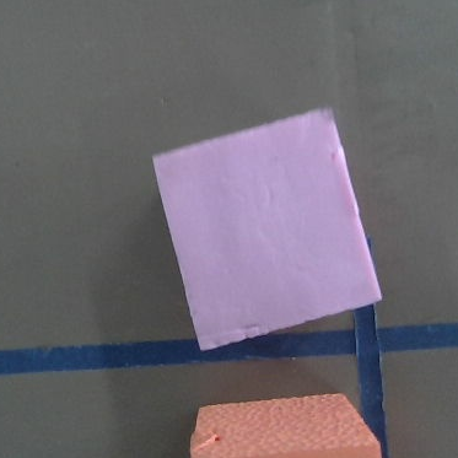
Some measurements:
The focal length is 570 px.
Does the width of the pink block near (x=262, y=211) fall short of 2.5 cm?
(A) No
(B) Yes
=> A
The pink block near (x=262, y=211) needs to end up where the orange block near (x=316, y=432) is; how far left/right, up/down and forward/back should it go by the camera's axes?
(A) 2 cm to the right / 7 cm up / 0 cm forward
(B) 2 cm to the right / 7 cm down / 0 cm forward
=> B
